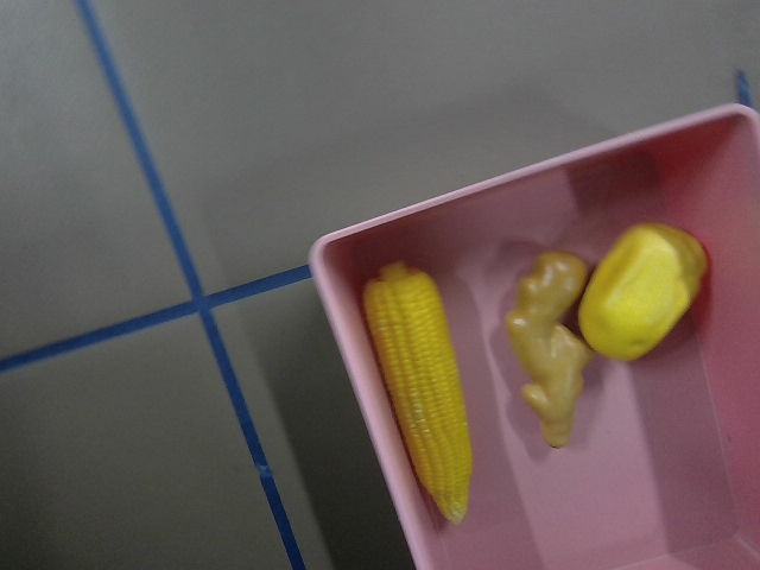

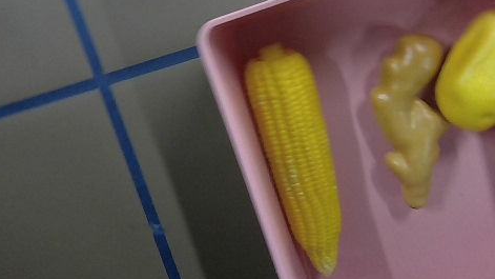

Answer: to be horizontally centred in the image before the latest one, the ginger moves left.
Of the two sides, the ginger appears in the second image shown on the right.
